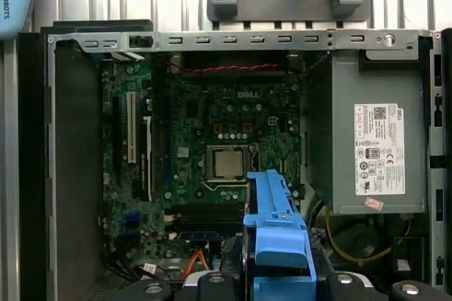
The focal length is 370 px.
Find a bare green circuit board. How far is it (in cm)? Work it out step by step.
Pixel: (184, 135)
Edges: (103, 159), (300, 157)
Span in pixels = sqrt((300 - 103)^2 + (159 - 157)^2) = 197 px
Real span: about 24.3 cm
Depth = focal length * real span / span in pixels = 370 * 24.3 / 197 = 45.6 cm
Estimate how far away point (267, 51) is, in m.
0.298
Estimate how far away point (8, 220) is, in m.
0.462
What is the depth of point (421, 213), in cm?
31.1
